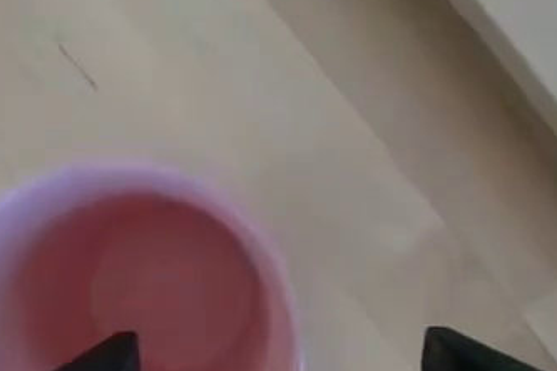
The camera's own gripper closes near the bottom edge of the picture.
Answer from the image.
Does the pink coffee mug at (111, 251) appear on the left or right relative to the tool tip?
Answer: Left, no doubt.
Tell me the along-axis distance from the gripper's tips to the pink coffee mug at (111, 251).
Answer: Roughly 3.8 inches.
